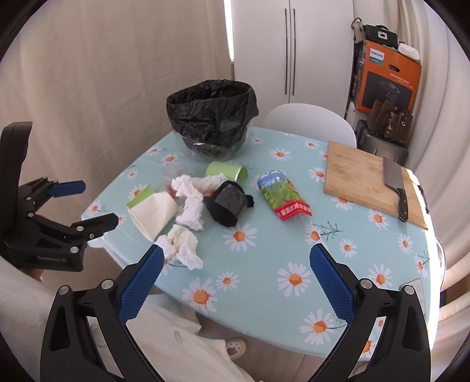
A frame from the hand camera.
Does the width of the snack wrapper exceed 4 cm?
yes
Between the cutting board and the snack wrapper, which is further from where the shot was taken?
cutting board
